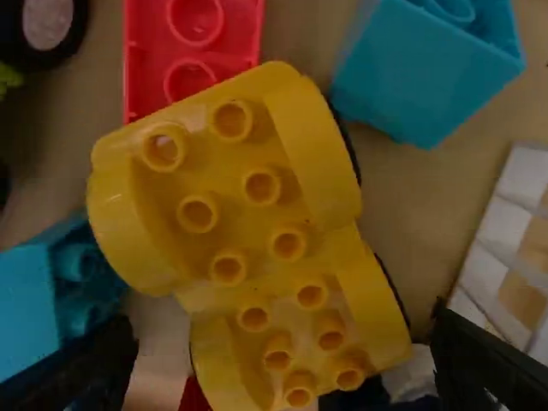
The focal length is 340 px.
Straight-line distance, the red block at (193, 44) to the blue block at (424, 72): 5.5 cm.
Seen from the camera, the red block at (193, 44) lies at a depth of 8.0 cm.
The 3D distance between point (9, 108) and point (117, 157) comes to 5.5 cm.
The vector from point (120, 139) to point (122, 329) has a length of 5.1 cm.
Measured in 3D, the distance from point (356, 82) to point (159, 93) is 5.0 cm.
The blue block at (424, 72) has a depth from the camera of 7.8 cm.
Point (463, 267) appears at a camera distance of 11.2 cm.
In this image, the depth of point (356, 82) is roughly 8.2 cm.
